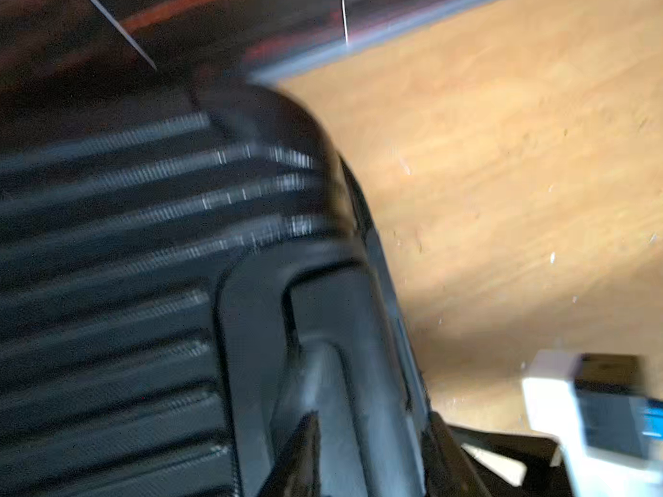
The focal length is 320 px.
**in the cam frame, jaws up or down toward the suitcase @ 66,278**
Up

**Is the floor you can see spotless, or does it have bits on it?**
It has small pale specks scattered on it.

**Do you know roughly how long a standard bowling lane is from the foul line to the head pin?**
About 18 metres (60 feet)

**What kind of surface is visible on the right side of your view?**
A light brown wood-look floor

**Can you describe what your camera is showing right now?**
A close, slightly blurry view of the corner of a ribbed black hard-shell case against a light brown wood-look surface, with dark gripper tips at the bottom and a white and dark object at the lower right.

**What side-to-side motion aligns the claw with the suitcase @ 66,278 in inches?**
Left: 4.9 inches

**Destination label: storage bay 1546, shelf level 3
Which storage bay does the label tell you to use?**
The label says storage bay 1546.

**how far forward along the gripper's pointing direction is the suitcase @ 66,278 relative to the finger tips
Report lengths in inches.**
2.2 inches

